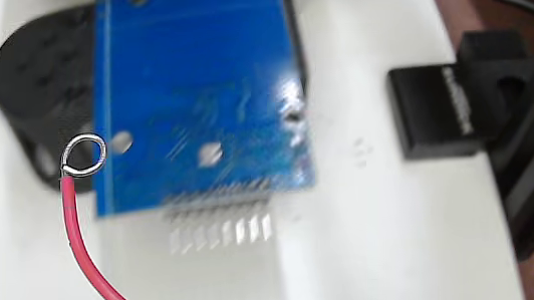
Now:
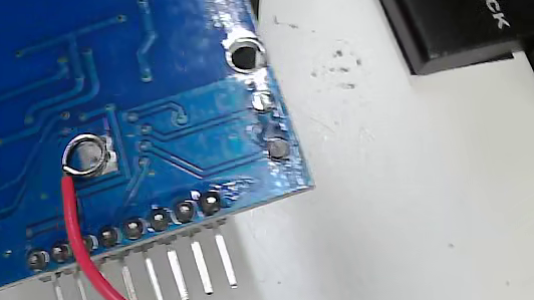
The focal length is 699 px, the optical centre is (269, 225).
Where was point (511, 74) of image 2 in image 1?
[473, 166]
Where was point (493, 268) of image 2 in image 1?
[441, 285]
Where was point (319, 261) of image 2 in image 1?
[327, 264]
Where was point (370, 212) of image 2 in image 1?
[364, 239]
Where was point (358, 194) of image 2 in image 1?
[358, 228]
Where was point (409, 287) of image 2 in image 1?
[382, 288]
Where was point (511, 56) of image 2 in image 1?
[475, 154]
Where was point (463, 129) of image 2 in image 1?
[433, 197]
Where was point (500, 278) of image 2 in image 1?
[445, 292]
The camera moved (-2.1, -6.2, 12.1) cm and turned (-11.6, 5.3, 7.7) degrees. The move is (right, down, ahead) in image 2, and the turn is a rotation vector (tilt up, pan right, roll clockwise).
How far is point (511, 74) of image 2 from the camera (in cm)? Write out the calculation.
In image 1: (473, 166)
Lens distortion: too large to triangulate
Estimated depth ≈ 23.3 cm
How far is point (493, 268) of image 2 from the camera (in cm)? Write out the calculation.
In image 1: (441, 285)
Lens distortion: too large to triangulate
Estimated depth ≈ 21.6 cm
